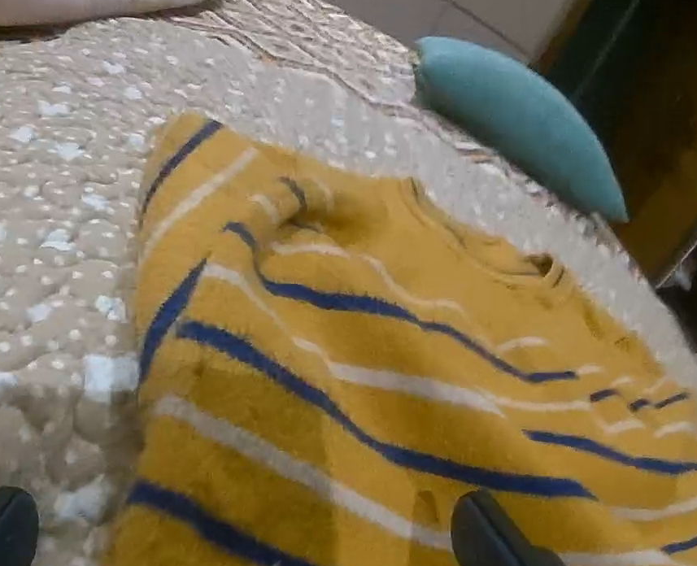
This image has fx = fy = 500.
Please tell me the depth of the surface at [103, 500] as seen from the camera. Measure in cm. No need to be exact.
10 cm from the camera.

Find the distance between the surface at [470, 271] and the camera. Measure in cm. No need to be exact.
Its depth is about 28 cm.

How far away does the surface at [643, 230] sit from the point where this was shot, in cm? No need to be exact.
About 245 cm.

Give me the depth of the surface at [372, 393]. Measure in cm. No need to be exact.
The camera is 13 cm from the surface at [372, 393].

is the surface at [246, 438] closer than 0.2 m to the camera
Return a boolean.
True

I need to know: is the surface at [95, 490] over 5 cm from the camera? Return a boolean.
True

